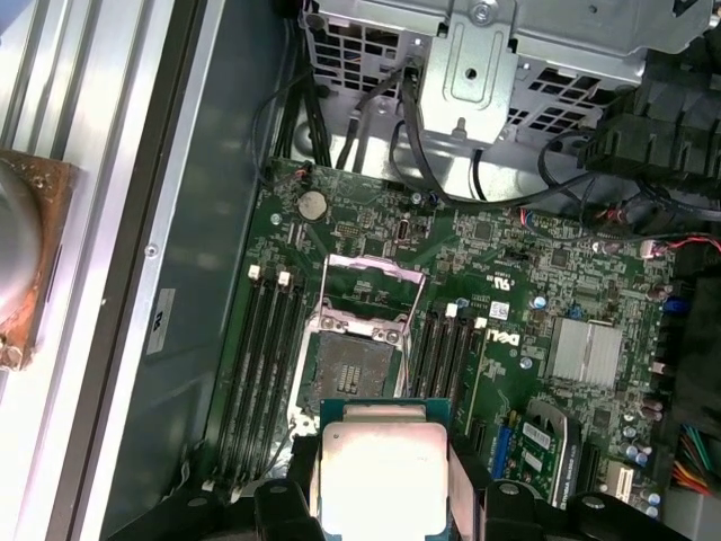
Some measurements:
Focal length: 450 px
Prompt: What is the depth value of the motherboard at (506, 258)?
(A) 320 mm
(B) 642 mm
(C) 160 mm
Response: (A)

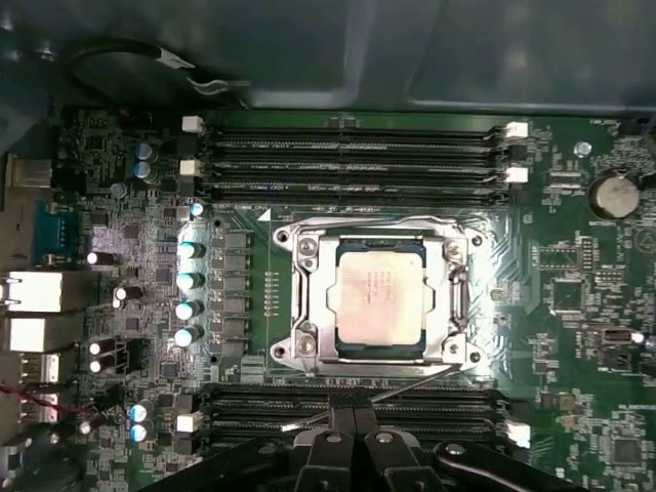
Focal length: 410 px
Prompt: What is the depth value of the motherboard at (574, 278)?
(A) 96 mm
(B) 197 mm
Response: (B)

